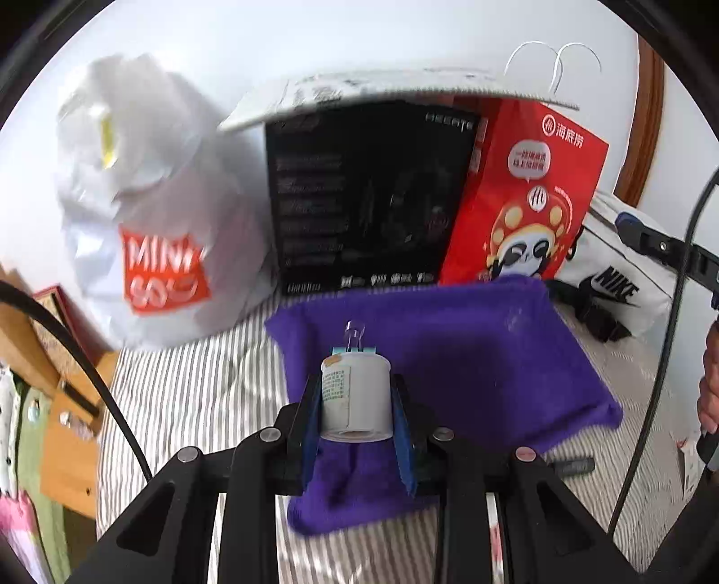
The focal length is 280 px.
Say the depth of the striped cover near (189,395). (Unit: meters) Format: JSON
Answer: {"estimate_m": 0.237}
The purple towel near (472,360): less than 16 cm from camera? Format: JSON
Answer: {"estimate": false}
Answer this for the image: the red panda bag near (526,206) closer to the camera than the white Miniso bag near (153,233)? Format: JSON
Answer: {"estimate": false}
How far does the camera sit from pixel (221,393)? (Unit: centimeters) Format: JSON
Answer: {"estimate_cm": 24.5}
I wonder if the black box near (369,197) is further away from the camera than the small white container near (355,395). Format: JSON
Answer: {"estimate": true}
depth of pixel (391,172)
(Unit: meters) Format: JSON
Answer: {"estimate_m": 0.244}
